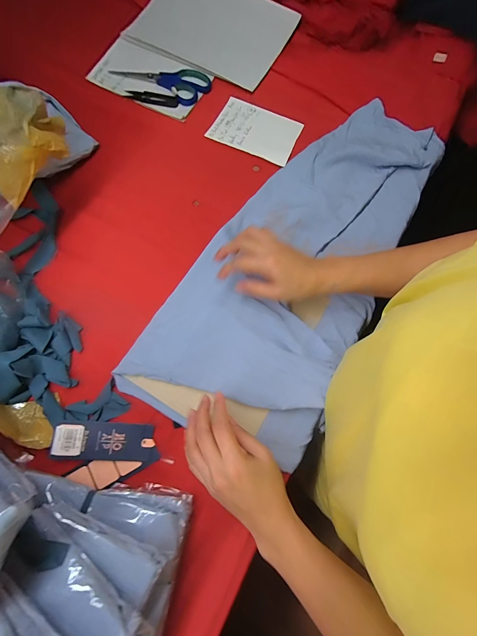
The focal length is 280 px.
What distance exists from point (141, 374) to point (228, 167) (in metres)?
0.368

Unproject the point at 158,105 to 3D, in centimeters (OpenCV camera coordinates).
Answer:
(-14.4, -38.3, 50.9)

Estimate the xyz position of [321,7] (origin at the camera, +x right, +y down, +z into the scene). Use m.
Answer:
(0.154, -0.576, 0.524)

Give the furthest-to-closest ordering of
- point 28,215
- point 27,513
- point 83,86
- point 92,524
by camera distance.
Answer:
1. point 83,86
2. point 28,215
3. point 92,524
4. point 27,513

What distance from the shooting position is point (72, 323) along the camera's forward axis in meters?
0.398

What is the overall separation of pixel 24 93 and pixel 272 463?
1.745ft

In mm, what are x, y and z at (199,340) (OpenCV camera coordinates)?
(-53, 31, 387)

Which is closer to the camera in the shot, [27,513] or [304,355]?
[27,513]

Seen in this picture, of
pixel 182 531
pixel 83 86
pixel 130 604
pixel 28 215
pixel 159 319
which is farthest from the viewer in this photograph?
pixel 83 86

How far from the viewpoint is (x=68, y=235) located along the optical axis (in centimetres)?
43.6

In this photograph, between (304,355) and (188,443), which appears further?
(304,355)

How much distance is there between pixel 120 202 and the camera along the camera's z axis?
457mm

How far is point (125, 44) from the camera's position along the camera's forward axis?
0.524 m

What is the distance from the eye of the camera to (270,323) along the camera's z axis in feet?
1.290

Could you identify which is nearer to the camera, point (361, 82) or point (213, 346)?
point (213, 346)

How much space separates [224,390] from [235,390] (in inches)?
0.58

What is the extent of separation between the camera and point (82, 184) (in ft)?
1.509

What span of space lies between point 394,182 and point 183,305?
0.412 m

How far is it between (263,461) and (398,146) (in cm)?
53.4

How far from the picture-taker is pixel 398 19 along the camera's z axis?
0.521 meters

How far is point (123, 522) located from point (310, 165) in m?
0.558

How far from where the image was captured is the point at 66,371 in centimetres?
37.7

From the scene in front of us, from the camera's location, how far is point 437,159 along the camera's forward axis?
50.2 centimetres
